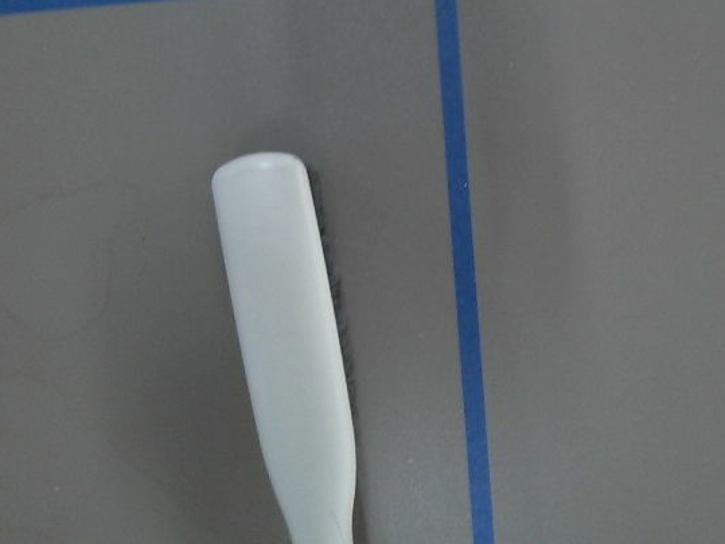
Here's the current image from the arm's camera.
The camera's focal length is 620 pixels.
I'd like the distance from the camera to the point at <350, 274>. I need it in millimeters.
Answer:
296 mm
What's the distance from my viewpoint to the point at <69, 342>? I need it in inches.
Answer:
12.0 in
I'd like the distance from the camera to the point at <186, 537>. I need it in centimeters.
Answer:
30.6 cm
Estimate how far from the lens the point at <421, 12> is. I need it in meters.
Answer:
0.288 m
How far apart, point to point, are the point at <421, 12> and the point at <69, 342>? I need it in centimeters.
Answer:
22.9 cm
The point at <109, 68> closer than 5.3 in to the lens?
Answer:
no
